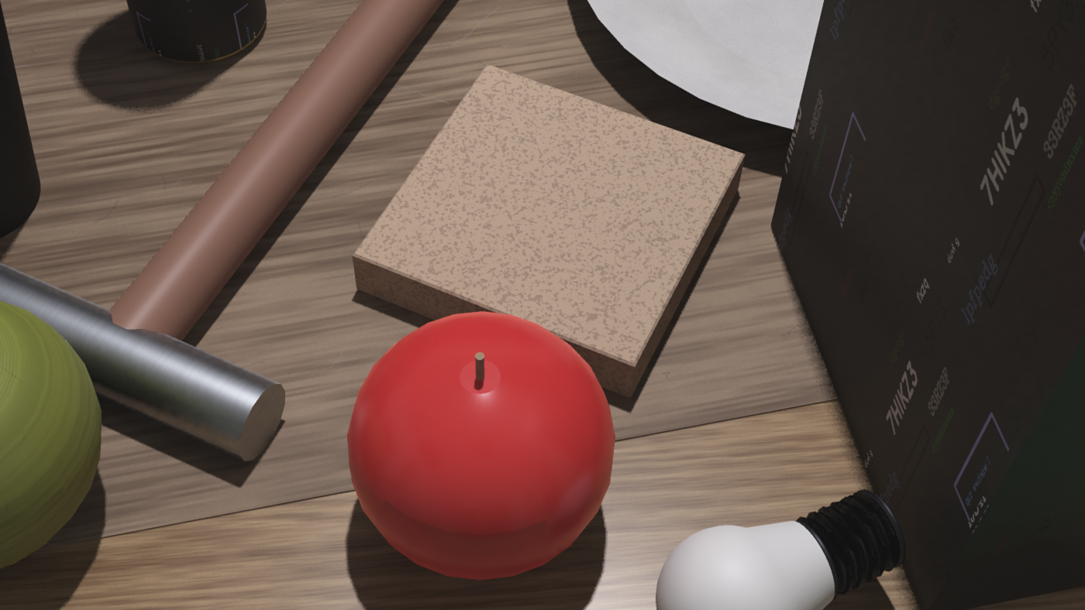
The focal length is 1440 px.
Input: State how much farther from the camera the box at (553, 221) is than the bulb at (784, 560). Reply in plain English.
Output: Looks like 4 inches.
Input: How distant is the box at (553, 221) from the bulb at (784, 560)? Reply in plain English.
Output: Straight line: 6 inches.
Input: Would you say the point at (205, 73) is behind the point at (696, 534), depth-wise, from the camera's view? Reply YES or NO.
Output: YES
